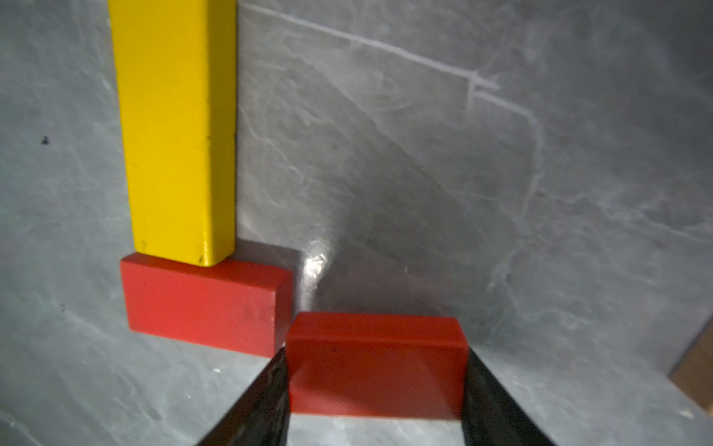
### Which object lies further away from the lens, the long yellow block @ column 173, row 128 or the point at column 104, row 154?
point at column 104, row 154

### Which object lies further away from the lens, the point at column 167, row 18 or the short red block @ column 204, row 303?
short red block @ column 204, row 303

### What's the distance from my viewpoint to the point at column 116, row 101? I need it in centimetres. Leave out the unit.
9.3

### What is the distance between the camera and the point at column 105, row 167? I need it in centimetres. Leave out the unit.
10.0

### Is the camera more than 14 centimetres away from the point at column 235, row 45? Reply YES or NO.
NO.

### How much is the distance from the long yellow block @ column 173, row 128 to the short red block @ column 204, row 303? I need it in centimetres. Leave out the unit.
5.8

